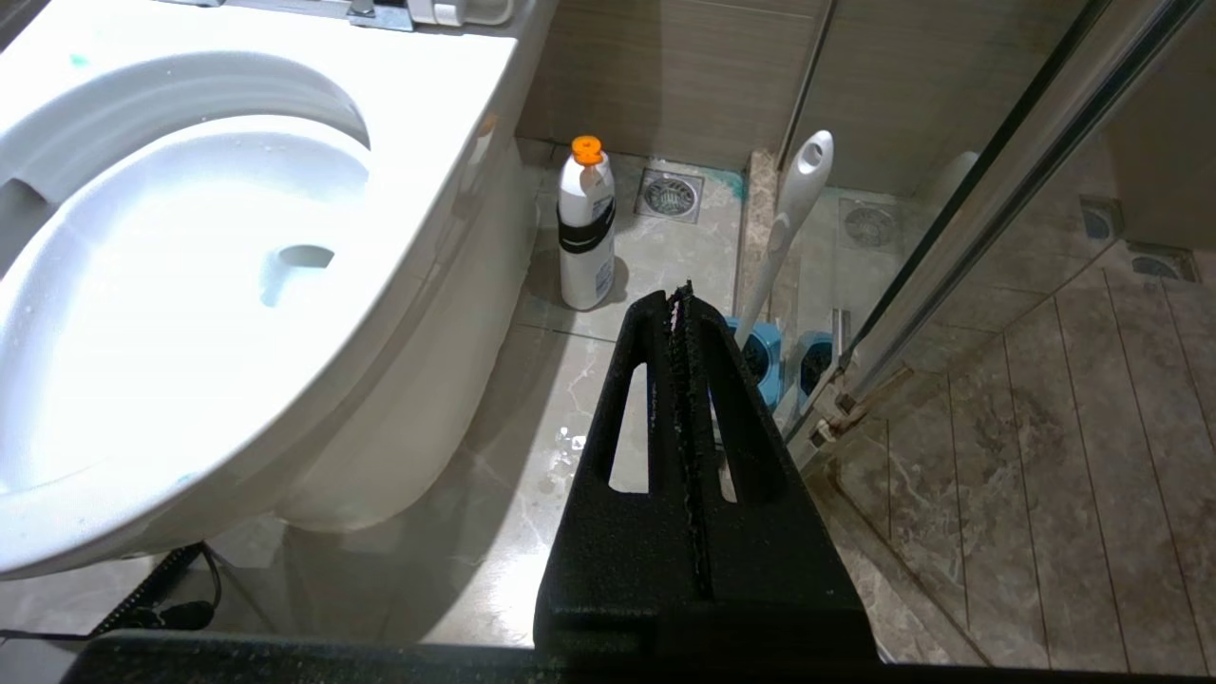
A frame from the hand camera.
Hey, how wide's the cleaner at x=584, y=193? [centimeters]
That'd be about 6.5 cm.
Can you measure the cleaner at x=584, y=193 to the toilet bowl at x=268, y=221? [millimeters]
Somewhere around 320 mm.
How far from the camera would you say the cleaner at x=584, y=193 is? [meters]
Its depth is about 0.661 m.
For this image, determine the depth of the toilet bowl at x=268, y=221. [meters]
The toilet bowl at x=268, y=221 sits about 0.608 m away.
